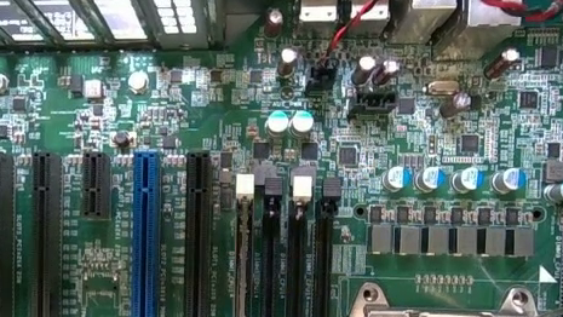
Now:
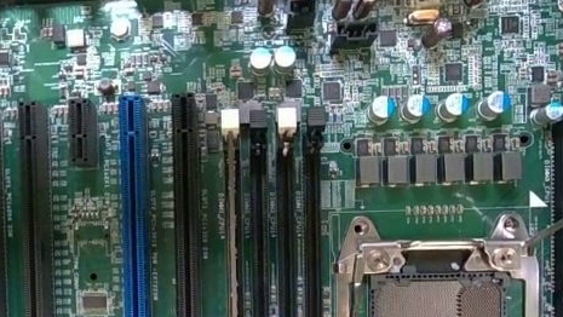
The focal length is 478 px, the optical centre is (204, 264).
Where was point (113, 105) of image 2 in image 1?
[127, 158]
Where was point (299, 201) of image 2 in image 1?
[310, 264]
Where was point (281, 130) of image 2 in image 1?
[296, 197]
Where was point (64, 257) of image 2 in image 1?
[72, 306]
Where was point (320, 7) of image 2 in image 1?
[339, 72]
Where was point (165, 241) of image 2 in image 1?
[173, 296]
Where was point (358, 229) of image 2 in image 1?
[367, 294]
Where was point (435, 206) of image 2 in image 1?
[444, 276]
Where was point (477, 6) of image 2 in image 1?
[497, 79]
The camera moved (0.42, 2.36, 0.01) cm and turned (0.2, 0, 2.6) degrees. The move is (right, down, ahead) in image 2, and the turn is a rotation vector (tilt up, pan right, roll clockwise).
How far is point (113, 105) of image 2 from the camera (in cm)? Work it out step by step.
Same point in image 1: (127, 158)
Lens distortion: small
Without the rotation = (127, 158) rotated by (-0.2, 0, -2.6) degrees = (122, 163)
Parallax in y = 163 − 105 = 58 px
Pixels from centre = 163 − 264 = -101 px
Depth = (focal length × move down − pixels from centre × move ahead) / parallax = (478 × 2.36 − (-101) × 0.01) / 58 = (1128.08 − (-1.01)) / 58 = 1129.09 / 58 = 19.5 cm
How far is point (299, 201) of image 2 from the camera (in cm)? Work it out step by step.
Same point in image 1: (310, 264)
Lens distortion: small
Without the rotation = (310, 264) rotated by (-0.2, 0, -2.6) degrees = (310, 261)
Parallax in y = 261 − 201 = 60 px
Pixels from centre = 261 − 264 = -3 px
Depth = (focal length × move down − pixels from centre × move ahead) / parallax = (478 × 2.36 − (-3) × 0.01) / 60 = (1128.08 − (-0.03)) / 60 = 1128.11 / 60 = 18.8 cm
